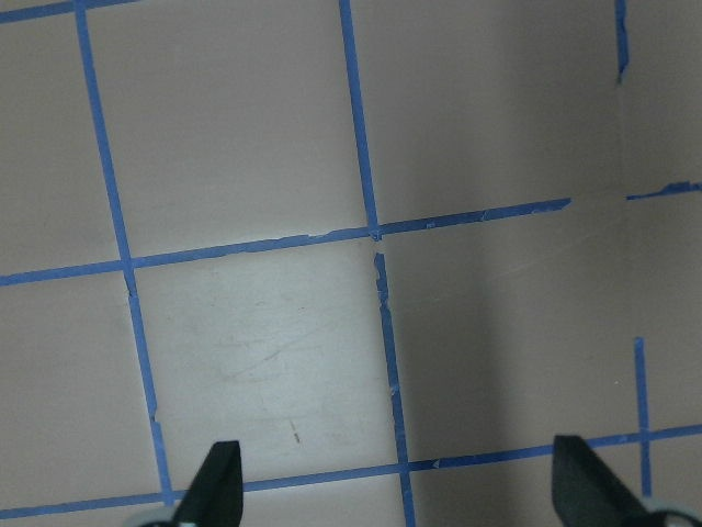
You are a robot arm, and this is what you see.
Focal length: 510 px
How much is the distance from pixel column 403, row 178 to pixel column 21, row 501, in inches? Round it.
Around 20in.

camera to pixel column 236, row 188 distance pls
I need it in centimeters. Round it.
Pixel column 236, row 188 sits about 48cm away.

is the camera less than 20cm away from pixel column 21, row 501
no

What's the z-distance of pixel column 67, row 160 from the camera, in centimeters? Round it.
Roughly 48cm.

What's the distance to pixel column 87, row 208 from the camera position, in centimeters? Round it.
Looks like 48cm.

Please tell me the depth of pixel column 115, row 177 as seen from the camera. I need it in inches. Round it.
Looks like 19in.

